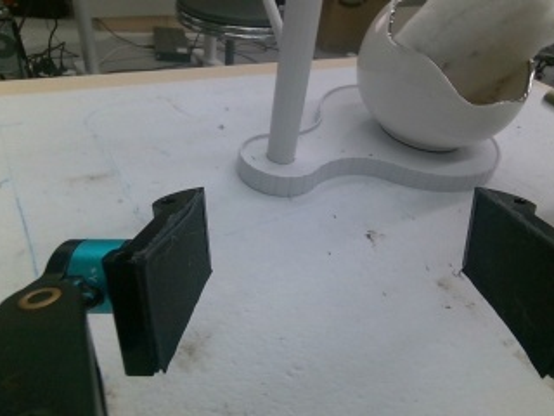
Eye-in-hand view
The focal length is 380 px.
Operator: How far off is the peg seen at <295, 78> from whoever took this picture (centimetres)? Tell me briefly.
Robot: Roughly 22.3 cm.
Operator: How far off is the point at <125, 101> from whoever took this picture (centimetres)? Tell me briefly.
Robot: Roughly 32.3 cm.
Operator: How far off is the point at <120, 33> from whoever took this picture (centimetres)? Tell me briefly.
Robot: Roughly 215.4 cm.
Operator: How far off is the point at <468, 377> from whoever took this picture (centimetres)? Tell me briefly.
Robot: Roughly 16.4 cm.
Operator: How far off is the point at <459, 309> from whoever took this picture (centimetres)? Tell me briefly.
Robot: Roughly 19.5 cm.
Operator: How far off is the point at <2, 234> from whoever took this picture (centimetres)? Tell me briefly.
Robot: Roughly 19.5 cm.
